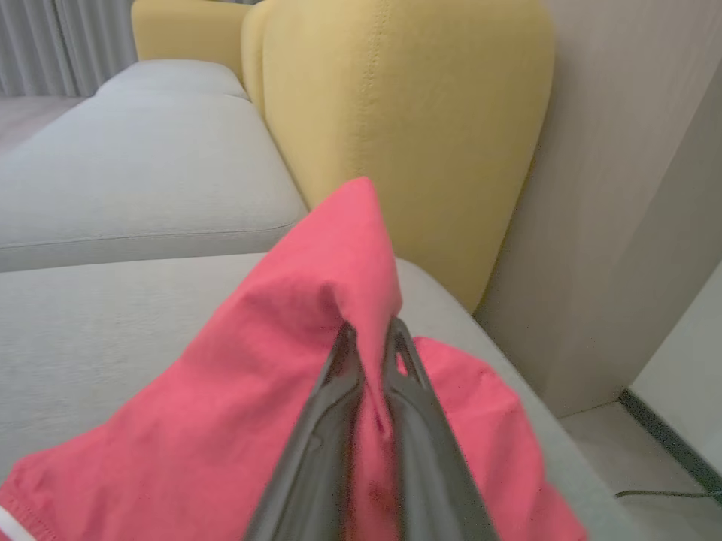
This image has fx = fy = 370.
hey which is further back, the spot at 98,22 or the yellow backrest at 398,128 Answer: The spot at 98,22
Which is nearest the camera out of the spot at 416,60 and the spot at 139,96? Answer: The spot at 416,60
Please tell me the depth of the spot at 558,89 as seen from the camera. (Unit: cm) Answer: Approx. 53.7 centimeters
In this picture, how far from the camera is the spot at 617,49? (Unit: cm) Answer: Approx. 45.6 centimeters
